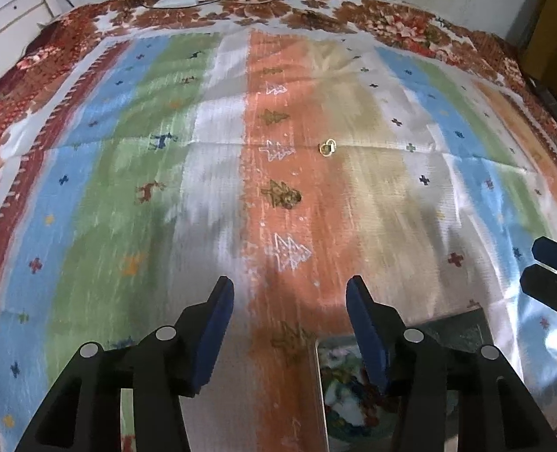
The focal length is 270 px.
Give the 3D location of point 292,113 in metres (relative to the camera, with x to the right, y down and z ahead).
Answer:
(0.019, -0.156, 0.355)

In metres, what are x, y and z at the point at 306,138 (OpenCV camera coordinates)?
(0.035, -0.110, 0.331)

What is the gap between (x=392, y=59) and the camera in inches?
20.61

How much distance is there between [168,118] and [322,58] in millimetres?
334

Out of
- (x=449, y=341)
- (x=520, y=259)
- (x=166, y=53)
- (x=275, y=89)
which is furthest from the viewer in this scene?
(x=166, y=53)

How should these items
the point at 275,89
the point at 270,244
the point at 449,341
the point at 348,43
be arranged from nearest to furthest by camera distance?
the point at 449,341
the point at 270,244
the point at 275,89
the point at 348,43

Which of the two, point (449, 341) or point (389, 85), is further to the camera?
point (389, 85)

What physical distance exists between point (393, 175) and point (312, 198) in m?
0.12

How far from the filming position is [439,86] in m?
0.49

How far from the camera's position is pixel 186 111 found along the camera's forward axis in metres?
0.34

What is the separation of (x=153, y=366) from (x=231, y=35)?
62.0 cm

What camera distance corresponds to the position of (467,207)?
300mm

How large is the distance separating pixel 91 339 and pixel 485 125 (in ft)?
2.41

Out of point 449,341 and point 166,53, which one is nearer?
point 449,341

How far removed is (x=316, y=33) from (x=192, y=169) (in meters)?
0.52

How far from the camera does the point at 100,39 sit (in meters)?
0.47

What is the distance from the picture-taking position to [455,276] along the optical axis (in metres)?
0.25

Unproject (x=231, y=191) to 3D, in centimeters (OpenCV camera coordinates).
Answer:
(-4.8, -3.5, 27.3)

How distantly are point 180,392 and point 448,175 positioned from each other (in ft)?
1.28

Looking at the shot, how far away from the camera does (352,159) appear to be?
0.32 m

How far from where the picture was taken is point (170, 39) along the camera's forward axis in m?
0.47

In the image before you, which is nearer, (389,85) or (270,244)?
(270,244)

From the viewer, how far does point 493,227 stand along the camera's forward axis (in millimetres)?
290
